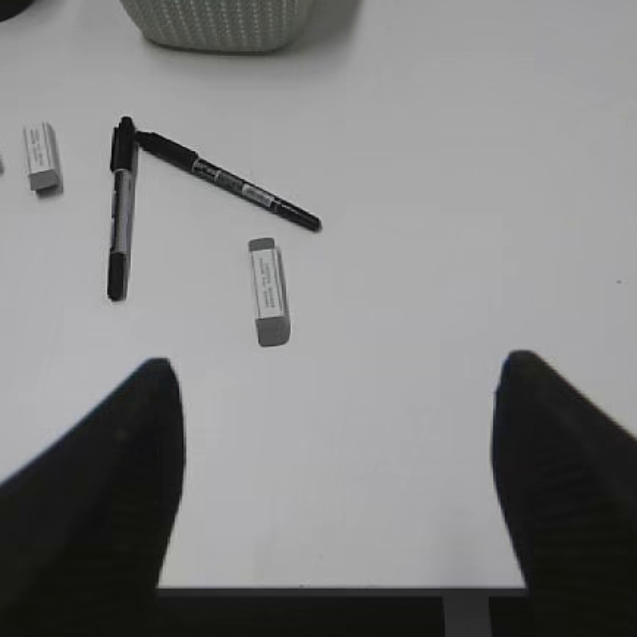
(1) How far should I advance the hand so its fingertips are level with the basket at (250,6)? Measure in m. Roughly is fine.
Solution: Looks like 0.41 metres.
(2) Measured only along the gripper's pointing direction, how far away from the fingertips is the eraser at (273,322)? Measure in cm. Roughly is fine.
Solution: 24 centimetres or so.
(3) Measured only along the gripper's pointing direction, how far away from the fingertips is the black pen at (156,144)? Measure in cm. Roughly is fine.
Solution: 36 centimetres along the approach axis.
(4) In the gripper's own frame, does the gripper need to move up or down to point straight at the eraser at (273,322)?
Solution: For pointing at the eraser at (273,322), the required vertical shift in the gripper frame is down.
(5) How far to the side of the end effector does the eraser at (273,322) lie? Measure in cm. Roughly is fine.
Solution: Approximately 3 centimetres left.
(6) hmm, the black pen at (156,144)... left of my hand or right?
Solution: Pretty sure it's left.
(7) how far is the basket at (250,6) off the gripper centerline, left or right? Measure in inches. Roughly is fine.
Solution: Probably 2 inches left.
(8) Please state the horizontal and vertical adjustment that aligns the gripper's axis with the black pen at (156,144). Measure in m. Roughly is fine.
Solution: Move the gripper 0.11 metres left and 0.05 metres down.
